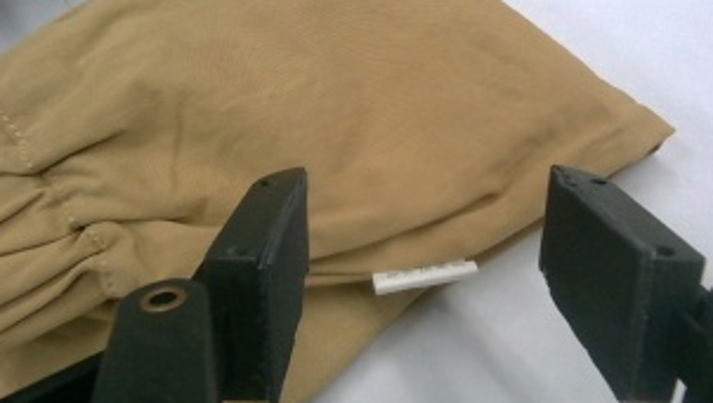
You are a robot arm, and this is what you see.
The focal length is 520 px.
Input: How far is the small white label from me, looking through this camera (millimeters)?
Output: 148 millimetres
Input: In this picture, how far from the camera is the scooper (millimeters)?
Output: I can't see the scooper here.
